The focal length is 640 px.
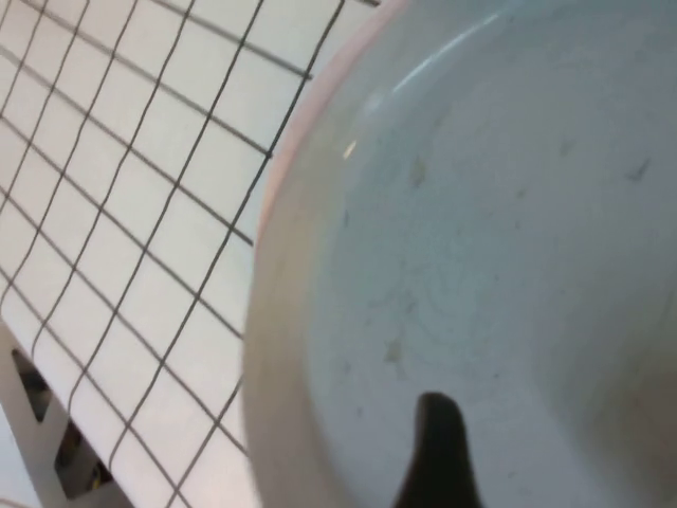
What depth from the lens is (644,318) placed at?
0.658 ft

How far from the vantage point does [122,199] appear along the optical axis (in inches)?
14.18

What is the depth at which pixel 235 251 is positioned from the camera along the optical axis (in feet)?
1.01

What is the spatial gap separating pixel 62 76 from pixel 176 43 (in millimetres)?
102

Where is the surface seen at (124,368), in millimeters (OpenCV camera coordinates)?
(-111, 58, 346)

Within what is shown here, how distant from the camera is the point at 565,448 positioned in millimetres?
210

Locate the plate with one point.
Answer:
[497, 242]

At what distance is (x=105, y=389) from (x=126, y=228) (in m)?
0.09

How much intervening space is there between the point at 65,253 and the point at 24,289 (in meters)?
0.04

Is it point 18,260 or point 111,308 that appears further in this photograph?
point 18,260

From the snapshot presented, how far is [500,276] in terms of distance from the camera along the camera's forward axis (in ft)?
0.72

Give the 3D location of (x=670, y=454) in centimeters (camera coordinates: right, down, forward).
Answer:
(10.3, 5.9, 19.5)

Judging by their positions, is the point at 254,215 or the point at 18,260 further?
the point at 18,260

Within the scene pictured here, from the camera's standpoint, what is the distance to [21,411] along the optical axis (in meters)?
0.58

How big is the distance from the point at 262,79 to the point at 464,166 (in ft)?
0.42

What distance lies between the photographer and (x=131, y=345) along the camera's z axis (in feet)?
1.13

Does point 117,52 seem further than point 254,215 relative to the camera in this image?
Yes

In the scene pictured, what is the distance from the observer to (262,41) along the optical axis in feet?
1.02
